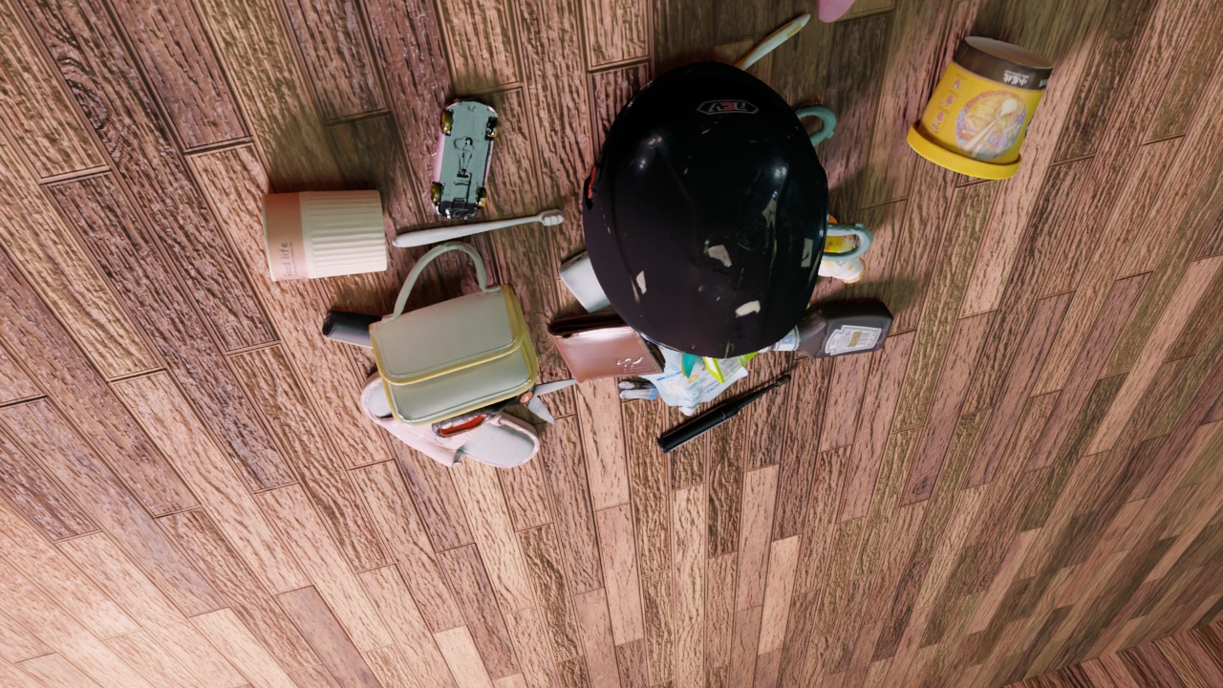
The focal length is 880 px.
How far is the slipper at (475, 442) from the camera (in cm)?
110.8
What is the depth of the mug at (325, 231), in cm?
85.2
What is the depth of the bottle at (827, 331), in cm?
116.3
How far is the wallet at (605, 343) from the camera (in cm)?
105.4
